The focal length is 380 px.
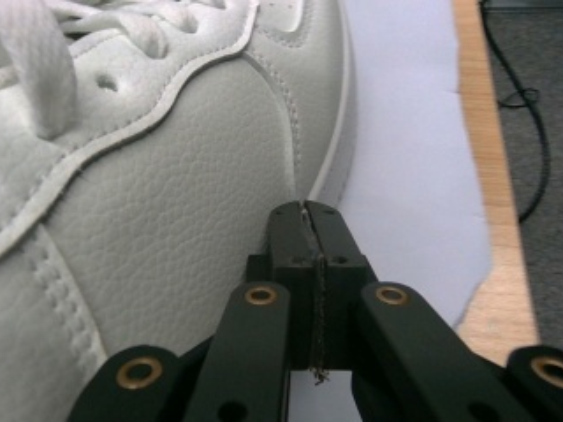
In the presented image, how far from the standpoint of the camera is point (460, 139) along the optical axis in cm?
15.7

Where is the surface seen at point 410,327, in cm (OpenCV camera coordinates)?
(2.1, 1.9, 6.2)

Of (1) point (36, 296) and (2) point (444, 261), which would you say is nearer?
(1) point (36, 296)

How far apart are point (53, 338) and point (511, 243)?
161mm

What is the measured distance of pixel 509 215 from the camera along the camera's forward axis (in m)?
0.161

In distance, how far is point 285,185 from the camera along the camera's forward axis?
0.112 metres

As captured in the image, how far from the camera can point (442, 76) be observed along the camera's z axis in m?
0.172

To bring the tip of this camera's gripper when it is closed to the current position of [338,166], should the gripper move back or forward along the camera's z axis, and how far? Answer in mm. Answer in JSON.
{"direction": "forward", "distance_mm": 37}

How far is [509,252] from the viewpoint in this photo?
15.5 cm

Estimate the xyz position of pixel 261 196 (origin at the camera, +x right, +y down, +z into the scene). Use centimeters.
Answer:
(-0.5, -0.4, 9.9)

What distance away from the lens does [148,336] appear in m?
0.073

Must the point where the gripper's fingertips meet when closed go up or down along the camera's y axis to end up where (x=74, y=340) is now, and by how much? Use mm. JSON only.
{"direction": "down", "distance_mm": 20}

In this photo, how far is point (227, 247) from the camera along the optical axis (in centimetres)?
8.9

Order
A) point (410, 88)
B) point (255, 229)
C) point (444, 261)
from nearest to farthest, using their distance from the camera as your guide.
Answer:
point (255, 229)
point (444, 261)
point (410, 88)

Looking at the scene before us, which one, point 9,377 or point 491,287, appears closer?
point 9,377

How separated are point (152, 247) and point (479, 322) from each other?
0.414 ft

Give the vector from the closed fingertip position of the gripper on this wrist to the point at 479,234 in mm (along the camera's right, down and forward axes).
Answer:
(66, 2, 26)

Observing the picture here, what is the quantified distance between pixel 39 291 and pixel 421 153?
14.0 centimetres

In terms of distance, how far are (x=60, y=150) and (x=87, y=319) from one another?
0.113ft

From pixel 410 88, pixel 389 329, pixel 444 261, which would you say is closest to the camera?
pixel 389 329

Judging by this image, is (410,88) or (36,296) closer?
(36,296)

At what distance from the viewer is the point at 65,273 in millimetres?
64

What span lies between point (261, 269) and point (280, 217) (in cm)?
1.6

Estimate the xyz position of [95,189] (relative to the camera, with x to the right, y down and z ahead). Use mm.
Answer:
(-34, -4, 70)

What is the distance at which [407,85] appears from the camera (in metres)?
0.172

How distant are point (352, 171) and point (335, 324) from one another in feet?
0.292

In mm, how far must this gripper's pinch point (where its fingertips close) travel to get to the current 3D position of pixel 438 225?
61
